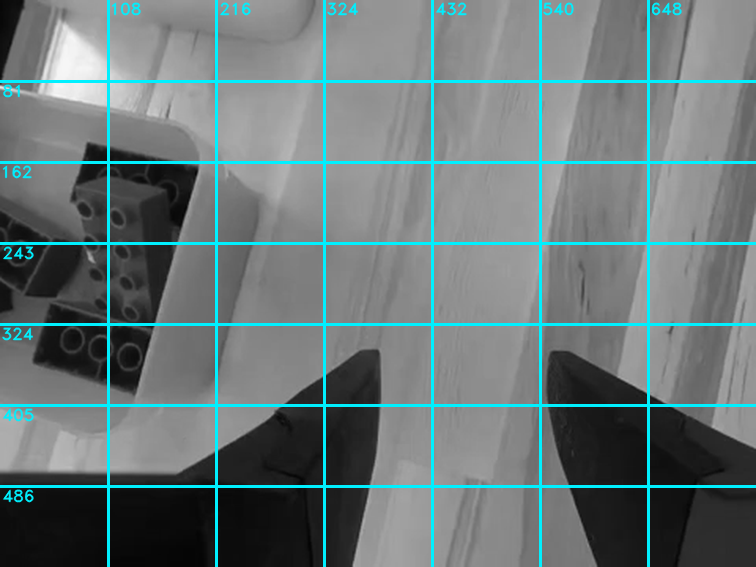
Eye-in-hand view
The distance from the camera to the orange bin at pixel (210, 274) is 224 mm.
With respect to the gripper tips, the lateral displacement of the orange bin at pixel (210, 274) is 106 mm left.
